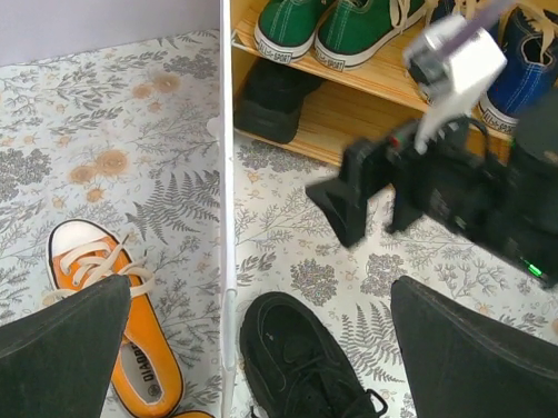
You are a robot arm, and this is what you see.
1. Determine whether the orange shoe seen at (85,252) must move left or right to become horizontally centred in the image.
right
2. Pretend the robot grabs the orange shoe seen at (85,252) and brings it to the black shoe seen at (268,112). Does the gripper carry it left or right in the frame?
right
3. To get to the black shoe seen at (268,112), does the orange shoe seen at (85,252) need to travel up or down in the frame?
up
